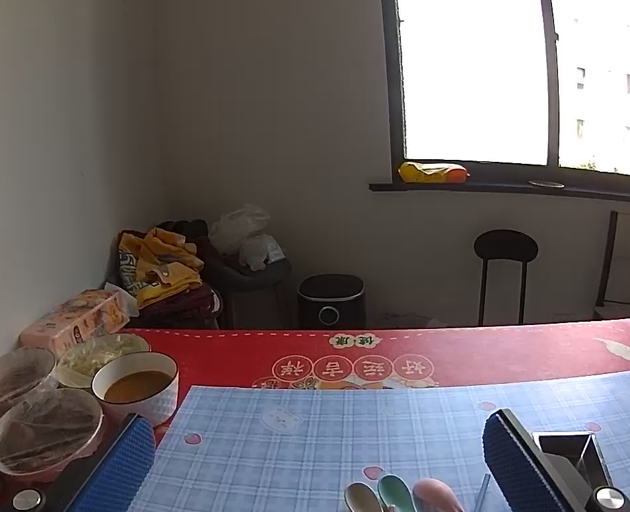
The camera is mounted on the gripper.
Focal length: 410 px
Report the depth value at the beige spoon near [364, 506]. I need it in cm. ~39.8 cm
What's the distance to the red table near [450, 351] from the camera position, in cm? ~73.2 cm
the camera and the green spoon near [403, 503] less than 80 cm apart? Yes
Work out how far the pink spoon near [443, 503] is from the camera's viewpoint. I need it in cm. ~38.8 cm
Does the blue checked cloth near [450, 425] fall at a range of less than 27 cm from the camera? No
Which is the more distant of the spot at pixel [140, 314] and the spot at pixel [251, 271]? The spot at pixel [251, 271]
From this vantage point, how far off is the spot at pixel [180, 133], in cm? ~145.5 cm
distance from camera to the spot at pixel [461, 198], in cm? ~142.4 cm
